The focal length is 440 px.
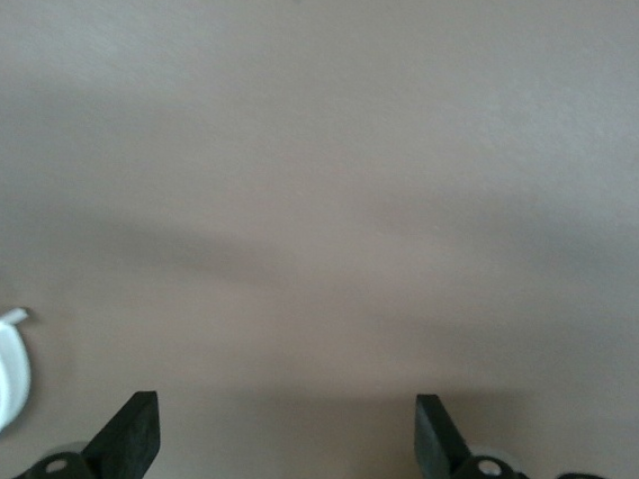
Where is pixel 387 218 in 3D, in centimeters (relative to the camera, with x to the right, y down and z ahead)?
(4.8, -1.4, 31.0)

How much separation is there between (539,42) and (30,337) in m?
0.426

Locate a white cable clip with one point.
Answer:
(1,385)

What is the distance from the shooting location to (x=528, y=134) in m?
0.294

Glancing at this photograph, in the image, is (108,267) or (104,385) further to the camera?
(104,385)

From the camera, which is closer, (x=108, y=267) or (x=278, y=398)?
(x=108, y=267)

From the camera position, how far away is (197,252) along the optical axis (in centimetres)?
31.9

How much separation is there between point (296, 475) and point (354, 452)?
0.056 meters

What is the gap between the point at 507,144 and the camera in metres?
0.296

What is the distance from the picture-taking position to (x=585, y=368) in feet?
1.109

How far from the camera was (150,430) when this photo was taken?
0.141m

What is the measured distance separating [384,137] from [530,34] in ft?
0.360

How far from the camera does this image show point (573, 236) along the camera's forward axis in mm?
311

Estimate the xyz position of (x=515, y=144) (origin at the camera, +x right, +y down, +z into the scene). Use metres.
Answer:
(0.132, -0.064, 0.296)

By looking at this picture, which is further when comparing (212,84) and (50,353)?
(50,353)

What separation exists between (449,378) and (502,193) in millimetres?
148

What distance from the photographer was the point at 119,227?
315mm

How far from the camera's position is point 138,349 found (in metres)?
0.340
